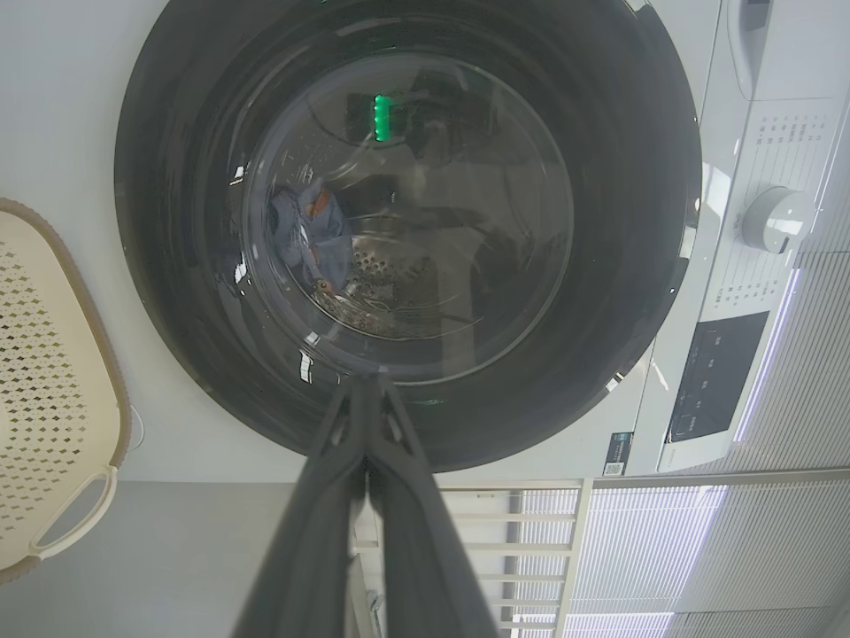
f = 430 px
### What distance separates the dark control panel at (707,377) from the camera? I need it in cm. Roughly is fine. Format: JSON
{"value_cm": 46}

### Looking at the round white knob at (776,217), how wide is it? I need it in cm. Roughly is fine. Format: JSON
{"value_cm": 6}

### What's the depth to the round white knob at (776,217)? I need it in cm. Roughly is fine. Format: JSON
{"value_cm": 37}

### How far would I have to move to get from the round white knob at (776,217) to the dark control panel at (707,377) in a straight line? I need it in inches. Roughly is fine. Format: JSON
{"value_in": 7}

